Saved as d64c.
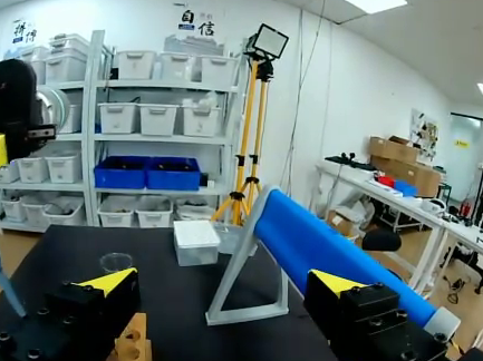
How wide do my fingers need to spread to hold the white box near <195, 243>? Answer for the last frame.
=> Just about 0.113 m.
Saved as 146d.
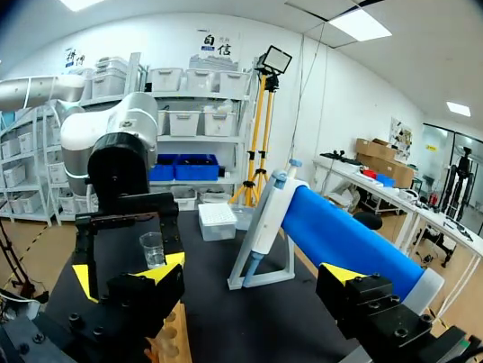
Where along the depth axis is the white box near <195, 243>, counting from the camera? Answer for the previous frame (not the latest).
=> It's 0.555 m away.
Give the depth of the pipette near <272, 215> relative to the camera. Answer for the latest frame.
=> Estimated at 0.261 m.
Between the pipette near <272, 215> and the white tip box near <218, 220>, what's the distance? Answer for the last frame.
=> Approximately 0.321 m.
